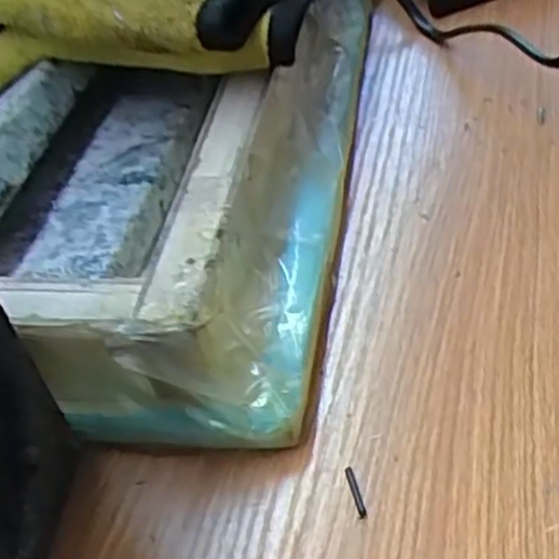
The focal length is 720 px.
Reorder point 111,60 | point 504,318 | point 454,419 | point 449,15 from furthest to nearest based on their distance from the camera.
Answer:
1. point 449,15
2. point 111,60
3. point 504,318
4. point 454,419

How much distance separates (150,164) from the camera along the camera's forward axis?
265 millimetres

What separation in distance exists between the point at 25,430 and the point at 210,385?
47 millimetres

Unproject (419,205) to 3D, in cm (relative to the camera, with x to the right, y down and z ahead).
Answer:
(5.2, -2.6, 27.0)

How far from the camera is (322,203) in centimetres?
26.2

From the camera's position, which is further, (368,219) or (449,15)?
(449,15)

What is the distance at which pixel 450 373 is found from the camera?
0.210m

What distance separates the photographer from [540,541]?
0.167 metres

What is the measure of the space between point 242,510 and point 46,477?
0.051 m

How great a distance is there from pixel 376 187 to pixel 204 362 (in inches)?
4.77

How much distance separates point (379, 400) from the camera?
207 mm

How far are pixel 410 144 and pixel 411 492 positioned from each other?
0.523ft

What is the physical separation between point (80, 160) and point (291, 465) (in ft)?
0.466

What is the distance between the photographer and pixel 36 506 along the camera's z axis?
188mm

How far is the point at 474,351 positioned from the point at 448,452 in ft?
0.124

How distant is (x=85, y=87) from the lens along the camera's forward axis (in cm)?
28.6

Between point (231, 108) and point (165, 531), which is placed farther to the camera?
point (231, 108)

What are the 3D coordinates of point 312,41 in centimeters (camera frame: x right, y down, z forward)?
(1.5, -9.7, 32.2)

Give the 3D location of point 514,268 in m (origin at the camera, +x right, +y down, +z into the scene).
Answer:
(0.079, -0.004, 0.239)

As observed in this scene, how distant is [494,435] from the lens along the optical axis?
0.631 feet

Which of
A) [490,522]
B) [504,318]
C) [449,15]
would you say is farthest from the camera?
[449,15]

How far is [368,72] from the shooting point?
342mm
